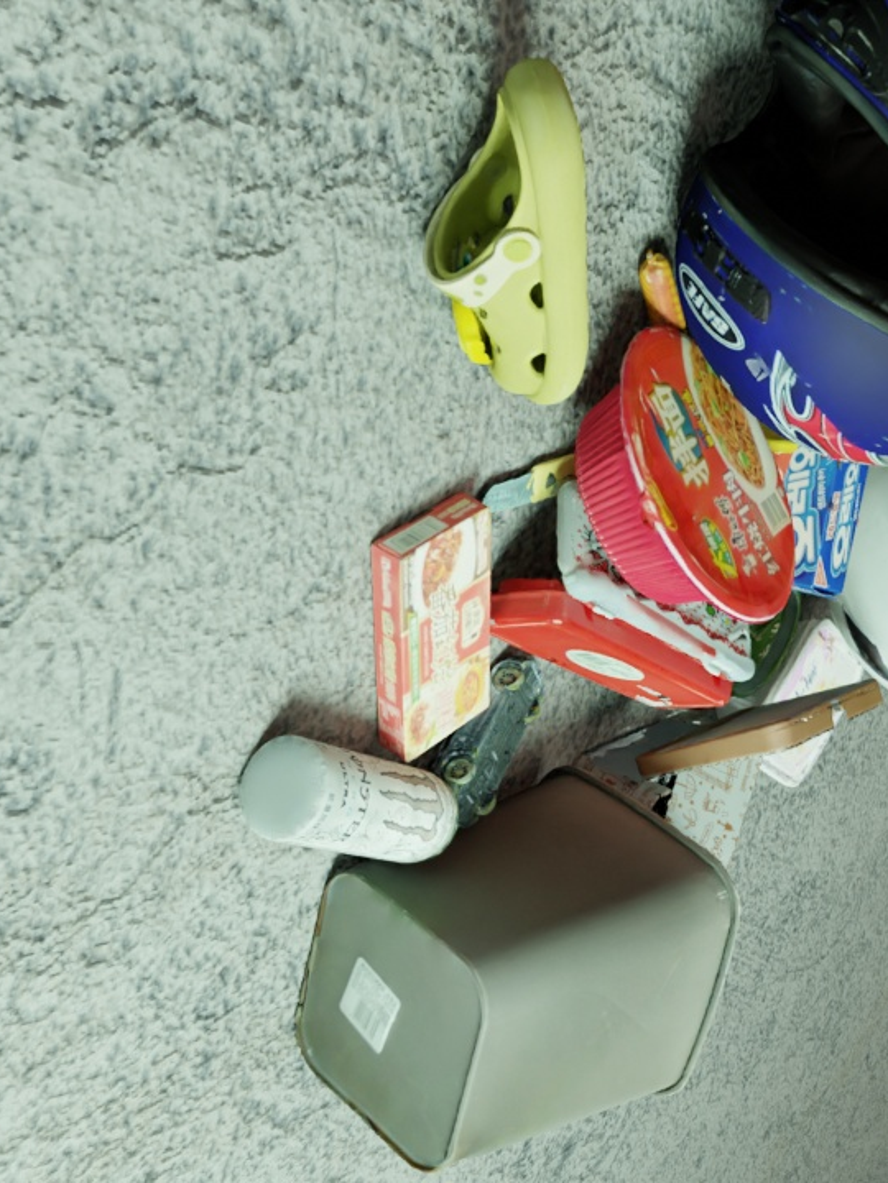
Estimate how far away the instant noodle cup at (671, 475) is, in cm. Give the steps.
Edge pixels: (635, 334), (756, 624)
Real size ≈ 19.5 cm
Apparent size = √((756 − 635)² + (624 − 334)²) = 314 px
Focal length ≈ 1510 px
Depth = focal length × real size ÷ apparent size = 1510 × 19.5 ÷ 314 = 93.8 cm
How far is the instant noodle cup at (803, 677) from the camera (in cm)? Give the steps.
Edge pixels: (841, 628), (761, 772)
Real size ≈ 14.6 cm
Apparent size = √((841 − 761)² + (772 − 628)²) = 165 px
Depth = focal length × real size ÷ apparent size = 1510 × 14.6 ÷ 165 = 133.6 cm
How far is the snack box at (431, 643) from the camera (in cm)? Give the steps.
Edge pixels: (429, 509), (436, 745)
Real size ≈ 13.9 cm
Apparent size = √((436 − 429)² + (745 − 509)²) = 236 px
Depth = focal length × real size ÷ apparent size = 1510 × 13.9 ÷ 236 = 88.9 cm
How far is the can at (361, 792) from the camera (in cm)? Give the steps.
Edge pixels: (239, 778), (455, 833)
Real size ≈ 12.9 cm
Apparent size = √((455 − 239)² + (833 − 778)²) = 223 px
Depth = focal length × real size ÷ apparent size = 1510 × 12.9 ÷ 223 = 87.3 cm
